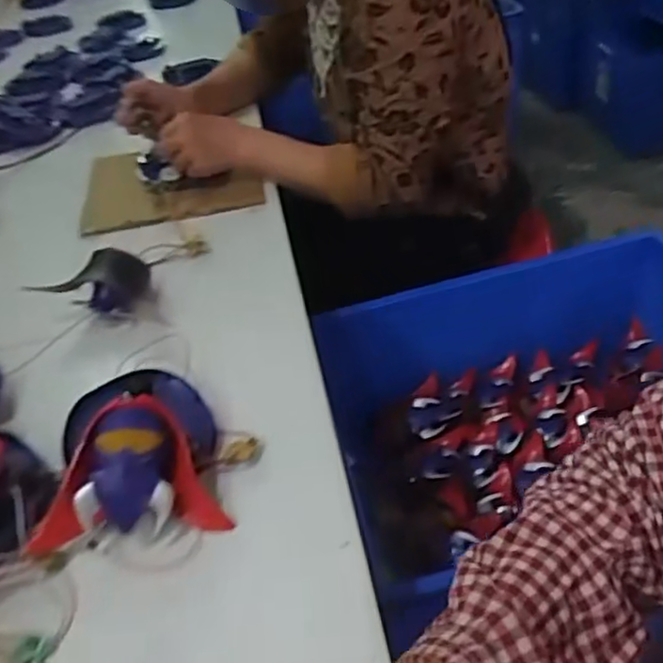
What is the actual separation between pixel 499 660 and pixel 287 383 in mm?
328

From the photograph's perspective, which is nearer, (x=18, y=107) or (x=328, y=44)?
(x=328, y=44)

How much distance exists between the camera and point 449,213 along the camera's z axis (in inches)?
36.85

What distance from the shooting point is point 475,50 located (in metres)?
0.79

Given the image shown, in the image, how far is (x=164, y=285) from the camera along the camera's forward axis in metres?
0.71

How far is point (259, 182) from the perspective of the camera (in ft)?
2.75

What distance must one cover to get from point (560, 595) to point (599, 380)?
25.65 inches

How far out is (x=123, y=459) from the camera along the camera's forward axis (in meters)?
0.45

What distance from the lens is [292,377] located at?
58.4 centimetres

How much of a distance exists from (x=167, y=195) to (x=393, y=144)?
0.936 feet

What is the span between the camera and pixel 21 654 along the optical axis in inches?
16.31

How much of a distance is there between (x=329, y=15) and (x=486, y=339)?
47.0 cm

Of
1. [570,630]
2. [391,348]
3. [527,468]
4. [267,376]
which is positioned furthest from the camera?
[391,348]

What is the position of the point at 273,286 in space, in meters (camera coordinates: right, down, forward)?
(-0.060, -0.048, 0.712)

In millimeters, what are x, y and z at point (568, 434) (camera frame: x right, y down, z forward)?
(315, 135, 854)

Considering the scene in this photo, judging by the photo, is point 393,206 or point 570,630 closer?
point 570,630

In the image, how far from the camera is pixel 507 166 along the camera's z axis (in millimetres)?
942

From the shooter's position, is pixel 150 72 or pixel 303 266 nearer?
pixel 303 266

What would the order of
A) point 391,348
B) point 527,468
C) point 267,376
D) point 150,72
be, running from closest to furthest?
point 267,376 → point 527,468 → point 391,348 → point 150,72

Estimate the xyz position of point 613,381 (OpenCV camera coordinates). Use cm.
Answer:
(38.9, 6.8, 88.5)

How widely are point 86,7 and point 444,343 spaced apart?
3.865 feet

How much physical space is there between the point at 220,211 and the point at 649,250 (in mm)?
568

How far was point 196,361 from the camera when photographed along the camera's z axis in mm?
575
